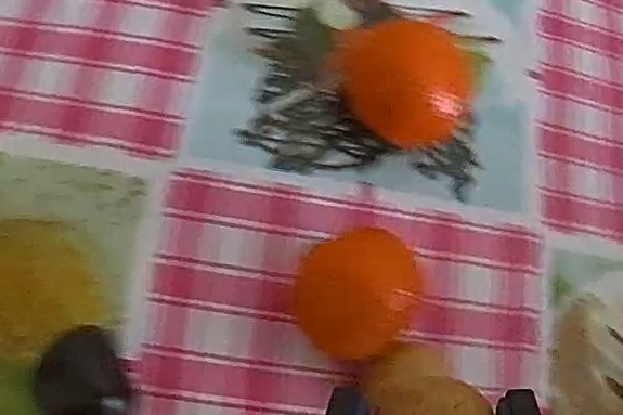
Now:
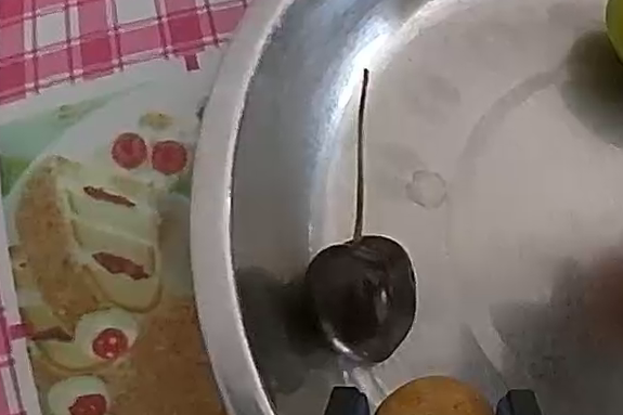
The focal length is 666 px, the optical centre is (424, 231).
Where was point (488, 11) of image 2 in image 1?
out of view
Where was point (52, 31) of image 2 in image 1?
[593, 187]
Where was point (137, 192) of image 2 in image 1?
out of view
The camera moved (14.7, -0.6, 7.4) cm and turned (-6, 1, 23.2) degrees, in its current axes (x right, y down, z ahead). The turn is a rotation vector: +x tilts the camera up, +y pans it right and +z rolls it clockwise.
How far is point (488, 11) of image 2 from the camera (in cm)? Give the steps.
Same point in image 1: out of view, so can't triangulate
Depth ≈ 19.0 cm
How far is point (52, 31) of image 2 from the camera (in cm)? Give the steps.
Same point in image 1: (593, 187)
Lens distortion: too large to triangulate
Depth ≈ 16.2 cm
